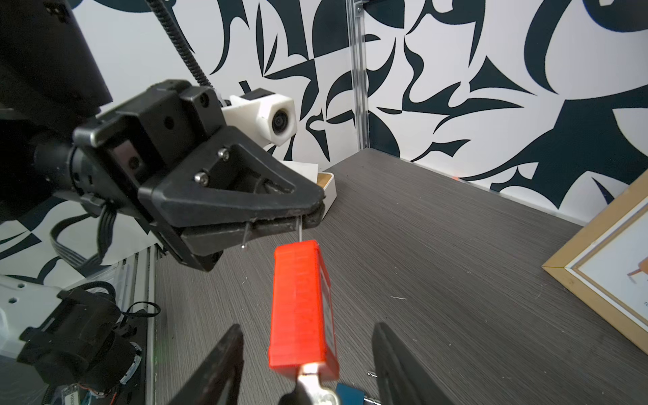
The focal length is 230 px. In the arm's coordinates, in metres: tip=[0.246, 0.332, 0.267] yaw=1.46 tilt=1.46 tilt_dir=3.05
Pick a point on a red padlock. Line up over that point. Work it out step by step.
Red padlock: at (297, 308)
Where the gripper would land: (307, 334)
Offset right in the image ≈ 0.001 m
Offset up in the image ≈ -0.002 m
Image right, in the arm's axes = (cos(yaw), sin(yaw)) = (cos(1.46), sin(1.46)) = (0.111, 0.994)
Image up, in the arm's axes = (-sin(yaw), cos(yaw)) = (-0.994, 0.111)
Move = offset right · image right + offset up · image up = 0.001 · (0.111, 0.994) + (-0.002) · (-0.994, 0.111) = (0.002, 0.001) m
Goal = tip + move = (0.246, 0.332) + (0.002, 0.001) = (0.248, 0.333) m
Length of the move = √(0.002² + 0.001²) = 0.002 m
Lined up before the move (within 0.02 m)? 0.002 < 0.02, so yes
